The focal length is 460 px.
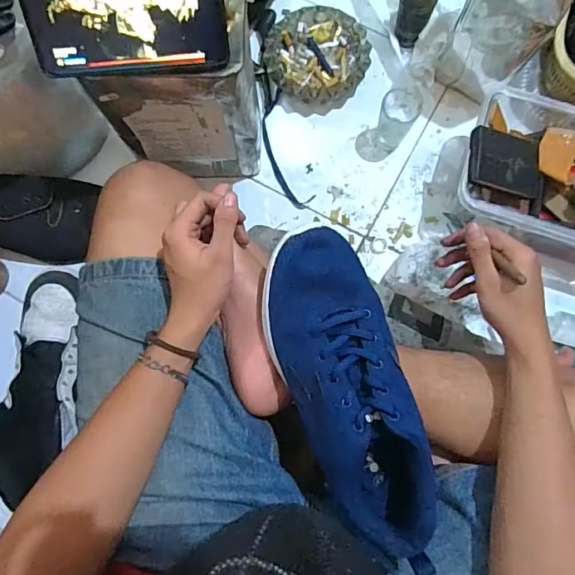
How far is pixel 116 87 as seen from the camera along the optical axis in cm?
44.7

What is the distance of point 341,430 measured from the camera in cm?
39.1

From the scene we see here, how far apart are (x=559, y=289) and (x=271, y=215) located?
0.395m

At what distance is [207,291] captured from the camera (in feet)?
1.398

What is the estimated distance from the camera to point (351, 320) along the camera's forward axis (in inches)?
16.00

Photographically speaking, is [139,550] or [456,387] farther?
[456,387]

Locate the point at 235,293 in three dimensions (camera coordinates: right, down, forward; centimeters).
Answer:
(-5.2, 0.4, 46.9)

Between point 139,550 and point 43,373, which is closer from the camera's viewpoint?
point 139,550

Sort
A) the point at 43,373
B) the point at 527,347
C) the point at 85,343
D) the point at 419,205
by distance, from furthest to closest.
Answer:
1. the point at 419,205
2. the point at 43,373
3. the point at 85,343
4. the point at 527,347

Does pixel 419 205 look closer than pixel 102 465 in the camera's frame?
No

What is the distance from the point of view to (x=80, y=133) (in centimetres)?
59.9

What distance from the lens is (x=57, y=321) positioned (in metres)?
0.562

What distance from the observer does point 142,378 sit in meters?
0.404

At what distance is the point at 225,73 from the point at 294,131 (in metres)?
0.243

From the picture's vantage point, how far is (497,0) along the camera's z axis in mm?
503

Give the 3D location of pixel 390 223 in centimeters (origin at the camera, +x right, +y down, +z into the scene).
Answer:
(14.1, -8.9, 63.0)

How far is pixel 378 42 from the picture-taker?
26.55 inches

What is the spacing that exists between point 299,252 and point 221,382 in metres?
0.155

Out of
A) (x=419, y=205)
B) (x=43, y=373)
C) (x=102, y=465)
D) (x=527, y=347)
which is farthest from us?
(x=419, y=205)

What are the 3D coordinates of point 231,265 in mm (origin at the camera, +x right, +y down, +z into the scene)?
(-52, -21, 429)

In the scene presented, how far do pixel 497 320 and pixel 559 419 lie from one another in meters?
0.098

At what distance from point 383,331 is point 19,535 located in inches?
12.69

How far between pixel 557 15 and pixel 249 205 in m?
0.418
